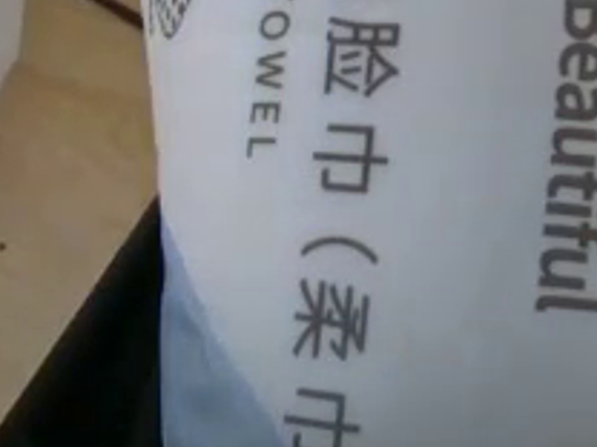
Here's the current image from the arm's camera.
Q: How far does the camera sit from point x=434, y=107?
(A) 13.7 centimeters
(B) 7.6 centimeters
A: B
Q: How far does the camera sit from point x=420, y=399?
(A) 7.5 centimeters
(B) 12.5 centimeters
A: A
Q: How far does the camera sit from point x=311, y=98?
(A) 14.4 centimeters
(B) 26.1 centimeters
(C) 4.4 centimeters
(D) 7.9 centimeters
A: D
